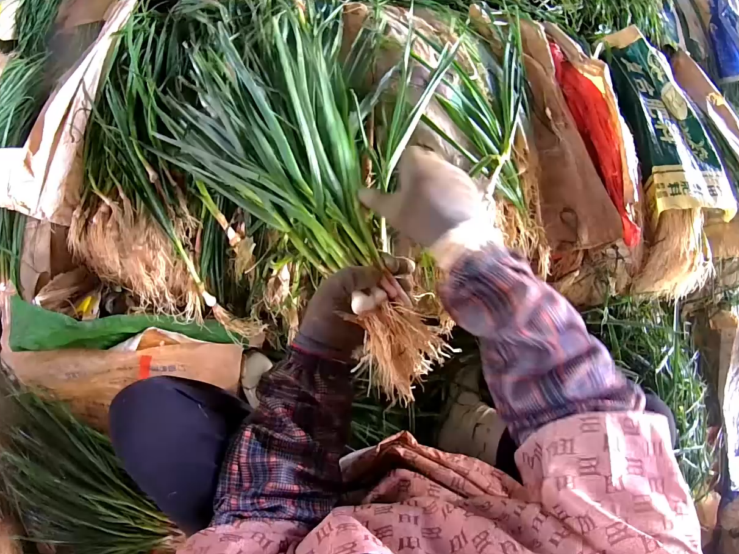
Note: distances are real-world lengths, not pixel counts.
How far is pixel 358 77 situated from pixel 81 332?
607 millimetres

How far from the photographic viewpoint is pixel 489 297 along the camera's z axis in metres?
0.32

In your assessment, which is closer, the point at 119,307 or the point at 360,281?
the point at 360,281

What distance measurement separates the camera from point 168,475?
31.8 centimetres

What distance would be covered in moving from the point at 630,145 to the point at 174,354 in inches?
33.56

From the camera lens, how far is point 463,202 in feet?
1.16

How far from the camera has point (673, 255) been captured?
540mm

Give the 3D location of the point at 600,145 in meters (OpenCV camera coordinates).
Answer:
(0.392, -0.218, 0.518)

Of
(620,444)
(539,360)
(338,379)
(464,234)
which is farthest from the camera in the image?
(338,379)

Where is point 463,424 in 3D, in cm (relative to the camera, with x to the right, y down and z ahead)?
(17.0, 26.9, 62.9)

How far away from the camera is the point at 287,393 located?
366 millimetres

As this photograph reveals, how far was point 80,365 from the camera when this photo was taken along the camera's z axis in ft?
1.66

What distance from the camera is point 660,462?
0.20 metres

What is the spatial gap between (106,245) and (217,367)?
11.77 inches

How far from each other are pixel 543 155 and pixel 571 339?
41.3 cm

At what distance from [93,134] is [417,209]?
0.62m

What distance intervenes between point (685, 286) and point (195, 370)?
3.195 feet

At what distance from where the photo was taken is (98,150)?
52.1 centimetres

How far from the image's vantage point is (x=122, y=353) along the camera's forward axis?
524 mm

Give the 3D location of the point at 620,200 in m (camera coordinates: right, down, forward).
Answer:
(0.404, -0.120, 0.495)

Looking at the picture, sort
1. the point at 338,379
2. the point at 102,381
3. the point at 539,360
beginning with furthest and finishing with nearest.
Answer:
1. the point at 102,381
2. the point at 338,379
3. the point at 539,360

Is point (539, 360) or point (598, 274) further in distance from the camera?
point (598, 274)

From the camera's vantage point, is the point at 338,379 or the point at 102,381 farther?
the point at 102,381
